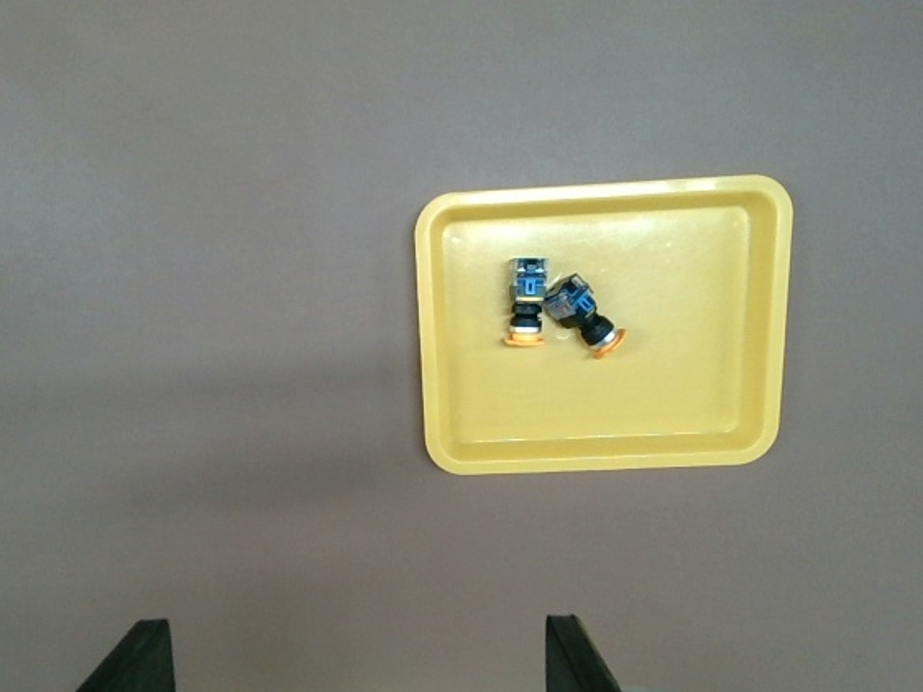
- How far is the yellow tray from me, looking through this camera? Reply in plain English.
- Its depth is about 620mm.
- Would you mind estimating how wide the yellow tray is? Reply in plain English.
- Around 337mm across.
